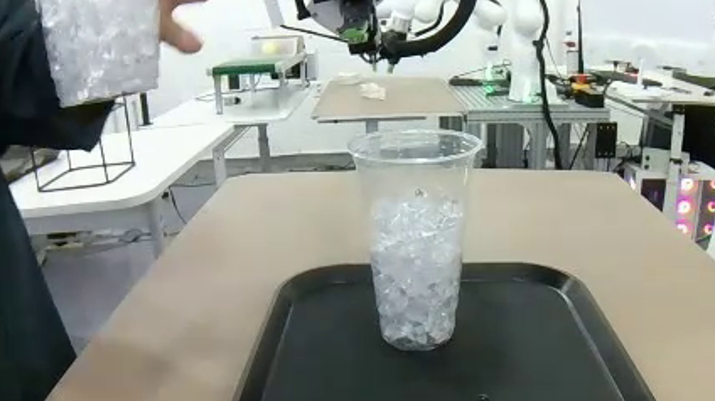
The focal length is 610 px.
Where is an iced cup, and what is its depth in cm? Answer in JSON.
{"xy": [413, 169], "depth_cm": 37.3}
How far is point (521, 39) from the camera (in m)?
2.197
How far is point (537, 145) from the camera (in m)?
2.248
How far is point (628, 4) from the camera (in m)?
2.127
